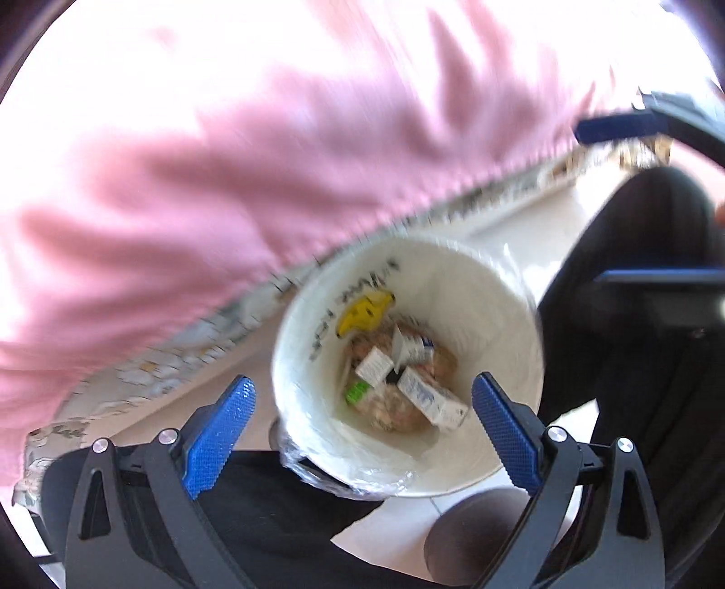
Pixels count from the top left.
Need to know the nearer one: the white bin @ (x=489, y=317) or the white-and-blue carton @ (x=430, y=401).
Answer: It's the white bin.
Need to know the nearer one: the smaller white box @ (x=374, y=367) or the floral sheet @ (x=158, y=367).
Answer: It's the floral sheet.
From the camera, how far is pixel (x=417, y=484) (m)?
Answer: Around 0.201 m.
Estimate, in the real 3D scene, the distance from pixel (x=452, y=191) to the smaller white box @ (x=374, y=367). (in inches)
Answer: Roughly 13.7 in in a straight line.
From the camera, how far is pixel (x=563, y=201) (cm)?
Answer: Close to 64.2 cm.
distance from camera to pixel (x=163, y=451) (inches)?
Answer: 2.1 in or so.
